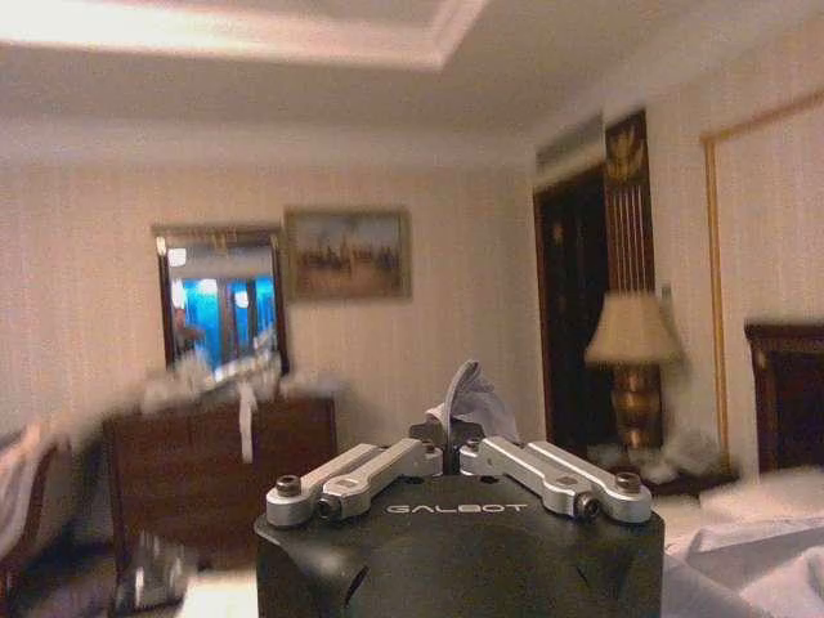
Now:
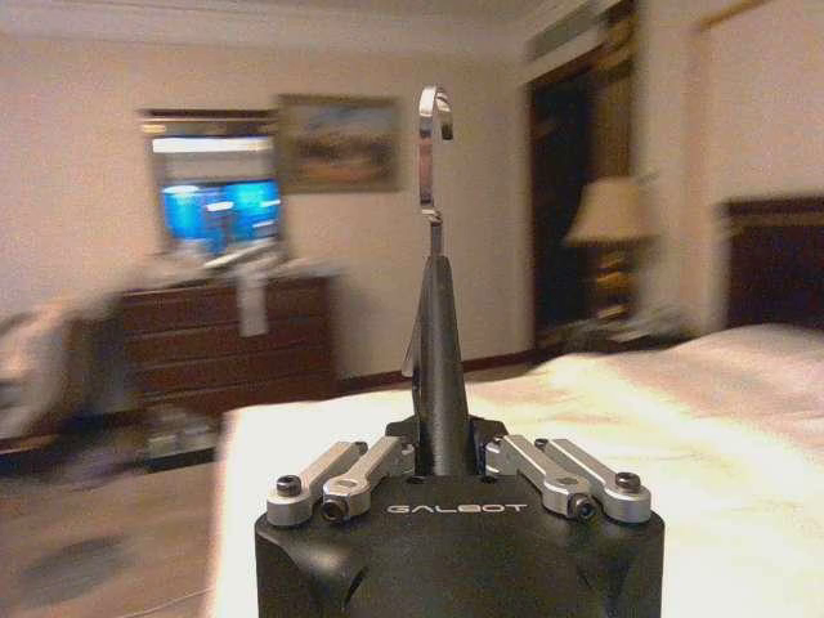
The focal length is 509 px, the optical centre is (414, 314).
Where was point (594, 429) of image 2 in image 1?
out of view
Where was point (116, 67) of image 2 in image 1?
[130, 189]
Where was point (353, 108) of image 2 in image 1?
[361, 221]
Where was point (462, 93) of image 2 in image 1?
[470, 203]
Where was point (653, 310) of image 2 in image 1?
[684, 444]
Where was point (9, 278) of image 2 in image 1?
[4, 396]
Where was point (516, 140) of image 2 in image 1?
[529, 247]
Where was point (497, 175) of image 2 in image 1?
[510, 282]
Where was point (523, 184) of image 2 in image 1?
[537, 291]
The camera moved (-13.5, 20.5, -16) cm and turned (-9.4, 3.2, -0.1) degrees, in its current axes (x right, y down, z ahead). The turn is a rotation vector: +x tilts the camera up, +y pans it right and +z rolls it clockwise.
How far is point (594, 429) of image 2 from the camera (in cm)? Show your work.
Same point in image 1: out of view, so can't triangulate
Depth ≈ 135.1 cm
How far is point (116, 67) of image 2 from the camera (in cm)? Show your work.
Same point in image 1: (130, 189)
Lens distortion: small
With the camera's turn undone = (130, 189) rotated by (9.4, -3.2, 0.1) degrees = (74, 89)
Parallax in x = 74 - 116 = -42 px
Pixels from centre = 74 - 414 = -340 px
Depth = (focal length × move right - pixels from centre × move ahead) / parallax = (509 × (-13.5) - (-340) × (-16)) / (-42) = (-6871.5 - 5440) / (-42) = -12311.5 / (-42) = 293.1 cm
